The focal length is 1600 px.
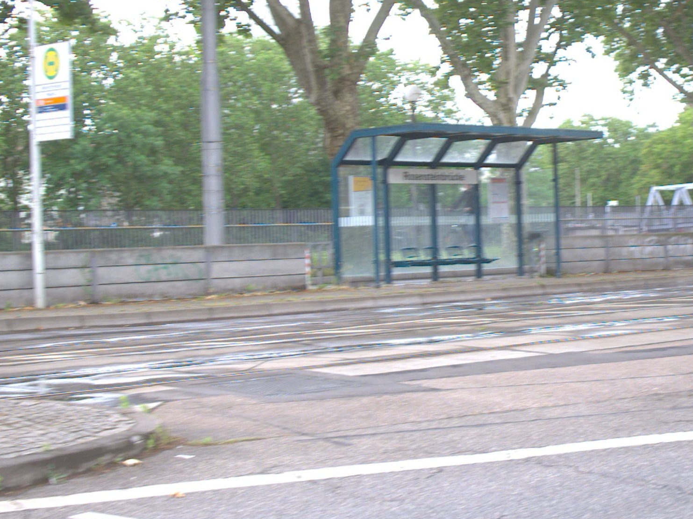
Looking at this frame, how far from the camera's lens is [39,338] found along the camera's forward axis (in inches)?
632

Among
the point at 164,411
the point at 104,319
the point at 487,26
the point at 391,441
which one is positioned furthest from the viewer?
the point at 487,26

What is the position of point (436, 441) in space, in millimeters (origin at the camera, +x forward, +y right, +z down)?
(9285, 524, 1050)

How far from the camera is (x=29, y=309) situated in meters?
20.0

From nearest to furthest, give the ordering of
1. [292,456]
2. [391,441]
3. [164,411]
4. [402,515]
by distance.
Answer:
[402,515]
[292,456]
[391,441]
[164,411]

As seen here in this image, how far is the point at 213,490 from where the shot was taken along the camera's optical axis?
25.7 feet

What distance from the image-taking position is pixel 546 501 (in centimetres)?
758

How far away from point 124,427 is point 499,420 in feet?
8.18

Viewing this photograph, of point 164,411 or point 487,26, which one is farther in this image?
point 487,26

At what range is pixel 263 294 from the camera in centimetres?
2303

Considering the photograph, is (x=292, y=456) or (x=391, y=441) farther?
(x=391, y=441)

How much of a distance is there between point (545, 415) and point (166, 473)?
300cm

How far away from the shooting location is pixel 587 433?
968cm

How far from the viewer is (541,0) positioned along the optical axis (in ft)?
132

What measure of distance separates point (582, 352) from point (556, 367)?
972mm

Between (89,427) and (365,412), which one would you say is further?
(365,412)

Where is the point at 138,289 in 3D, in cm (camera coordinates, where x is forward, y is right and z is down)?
(2316, -300, 42)

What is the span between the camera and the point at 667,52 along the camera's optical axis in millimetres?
49803

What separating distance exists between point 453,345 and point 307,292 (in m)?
8.42

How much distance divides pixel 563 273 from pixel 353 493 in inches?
852

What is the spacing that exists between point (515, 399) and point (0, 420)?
3685mm

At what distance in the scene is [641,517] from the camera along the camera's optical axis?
732cm

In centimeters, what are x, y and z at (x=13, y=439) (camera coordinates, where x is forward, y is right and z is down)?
(849, -175, 95)
